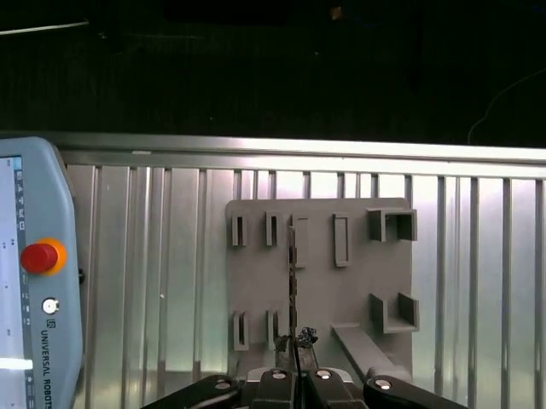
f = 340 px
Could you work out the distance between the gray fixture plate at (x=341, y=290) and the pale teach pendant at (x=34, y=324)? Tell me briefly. Around 32.0 centimetres, point to point.
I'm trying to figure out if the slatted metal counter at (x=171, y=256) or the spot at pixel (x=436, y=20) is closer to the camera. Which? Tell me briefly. It looks like the slatted metal counter at (x=171, y=256) is nearer.
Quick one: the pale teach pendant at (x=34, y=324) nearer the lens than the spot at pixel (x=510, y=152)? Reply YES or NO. YES
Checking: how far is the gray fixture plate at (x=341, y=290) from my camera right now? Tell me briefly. Depth: 38.0 centimetres.
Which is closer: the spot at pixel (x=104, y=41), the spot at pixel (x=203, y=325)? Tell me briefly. The spot at pixel (x=203, y=325), by the look of it.
